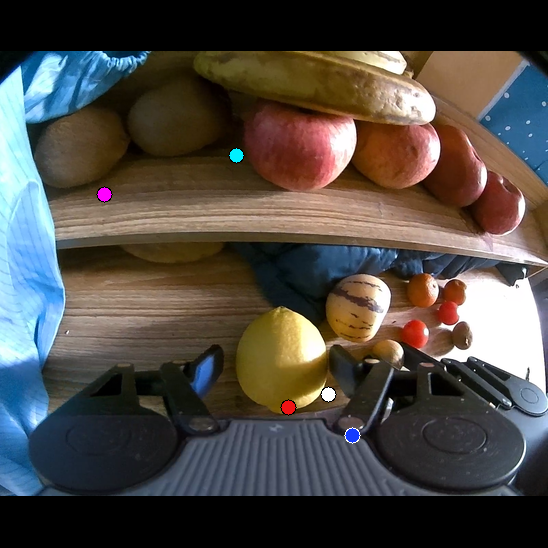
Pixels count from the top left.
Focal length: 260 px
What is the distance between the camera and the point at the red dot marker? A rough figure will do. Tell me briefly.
The point at the red dot marker sits about 125 mm away.
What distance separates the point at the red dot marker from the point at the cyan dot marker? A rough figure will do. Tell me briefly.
Estimated: 152 mm.
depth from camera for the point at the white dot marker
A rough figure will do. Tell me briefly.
The depth is 174 mm.
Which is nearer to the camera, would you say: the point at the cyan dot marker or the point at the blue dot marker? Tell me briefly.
The point at the blue dot marker is closest.
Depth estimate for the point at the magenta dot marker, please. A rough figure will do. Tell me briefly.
About 119 mm from the camera.
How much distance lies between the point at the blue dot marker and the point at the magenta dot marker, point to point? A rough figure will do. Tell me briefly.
Just about 167 mm.
